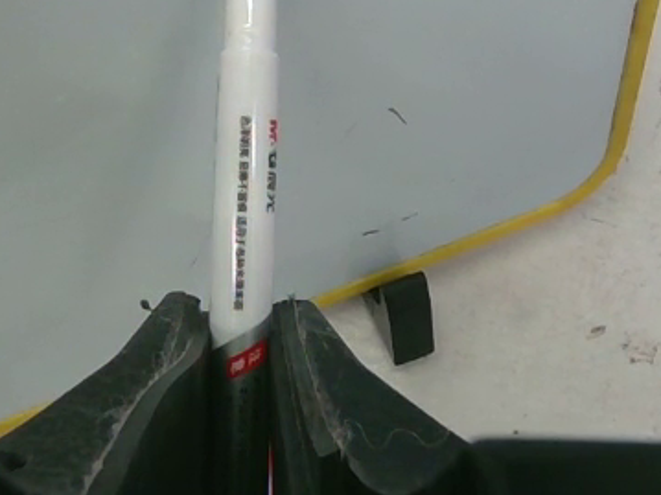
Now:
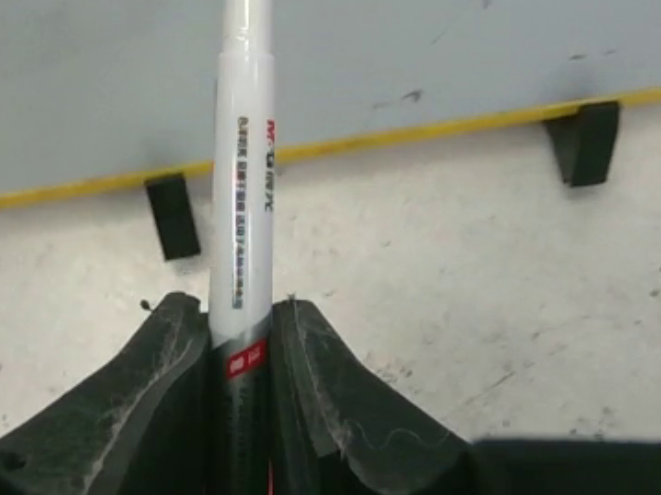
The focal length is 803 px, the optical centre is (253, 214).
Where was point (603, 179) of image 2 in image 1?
[429, 350]
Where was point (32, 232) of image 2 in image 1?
out of view
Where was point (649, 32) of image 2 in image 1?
[436, 196]
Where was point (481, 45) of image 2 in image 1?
hidden
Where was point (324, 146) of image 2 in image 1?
hidden
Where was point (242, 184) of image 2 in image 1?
moved
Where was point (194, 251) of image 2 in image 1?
out of view
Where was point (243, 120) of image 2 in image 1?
moved
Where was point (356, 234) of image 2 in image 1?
hidden
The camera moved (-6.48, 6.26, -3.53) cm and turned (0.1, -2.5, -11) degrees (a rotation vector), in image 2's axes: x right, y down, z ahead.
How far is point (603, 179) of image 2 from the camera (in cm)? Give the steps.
In image 1: (429, 350)
Lens distortion: small
Without the rotation = (429, 350) rotated by (-0.1, 2.5, 11) degrees = (436, 388)
Shift in y = 388 - 179 = 209 px
Pixels from centre = 388 - 214 = 174 px
Depth = (focal length * move down - pixels from centre * move ahead) / shift = (803 * 6.26 - 174 * (-3.53)) / 209 = (5026.78 - (-614.22)) / 209 = 5641 / 209 = 27.0 cm
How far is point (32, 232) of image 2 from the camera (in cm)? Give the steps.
In image 1: out of view, so can't triangulate
Depth ~ 28.5 cm
